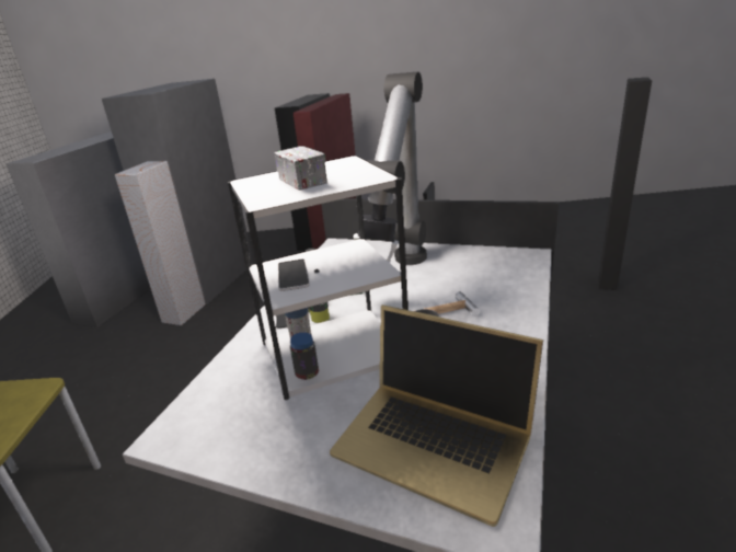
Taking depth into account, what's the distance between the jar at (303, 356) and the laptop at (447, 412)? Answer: around 14.1 inches
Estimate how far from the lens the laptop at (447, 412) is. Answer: around 43.5 inches
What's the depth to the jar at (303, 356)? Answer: around 46.8 inches
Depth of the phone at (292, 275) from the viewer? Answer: around 47.7 inches
